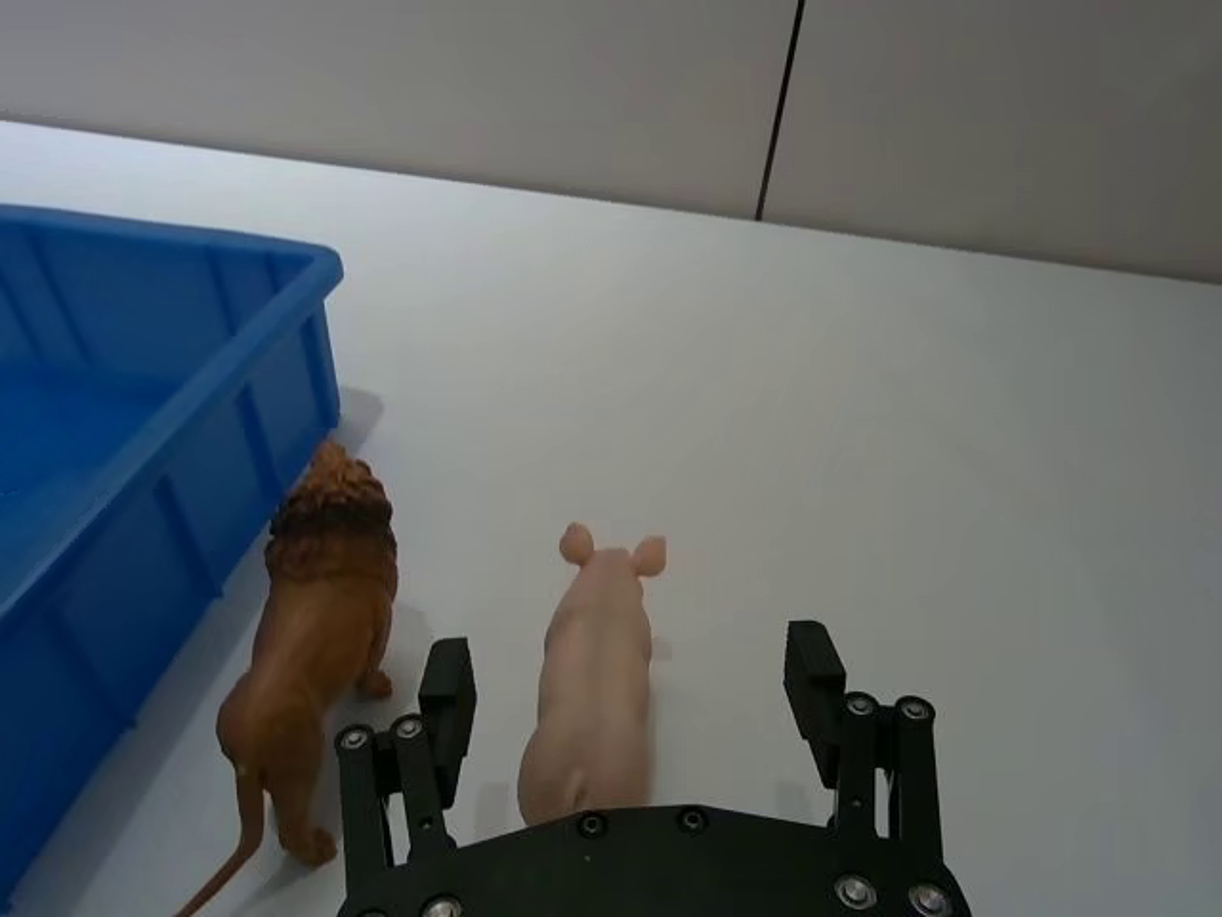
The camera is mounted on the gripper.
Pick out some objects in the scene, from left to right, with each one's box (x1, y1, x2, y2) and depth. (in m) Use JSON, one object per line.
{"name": "blue plastic bin", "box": [0, 206, 342, 902], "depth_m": 0.326}
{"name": "brown lion figurine", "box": [178, 441, 397, 917], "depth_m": 0.190}

